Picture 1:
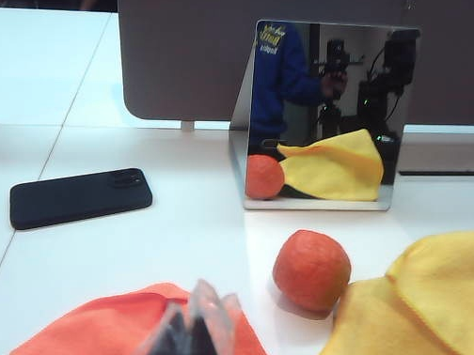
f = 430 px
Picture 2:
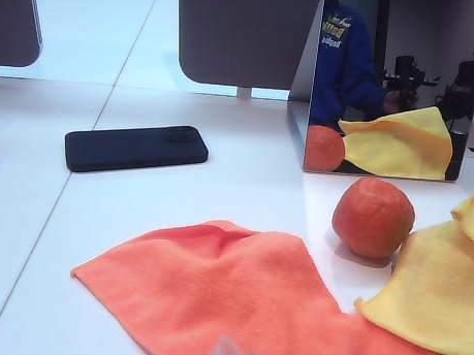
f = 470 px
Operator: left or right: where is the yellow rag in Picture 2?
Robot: right
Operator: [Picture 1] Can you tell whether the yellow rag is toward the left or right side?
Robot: right
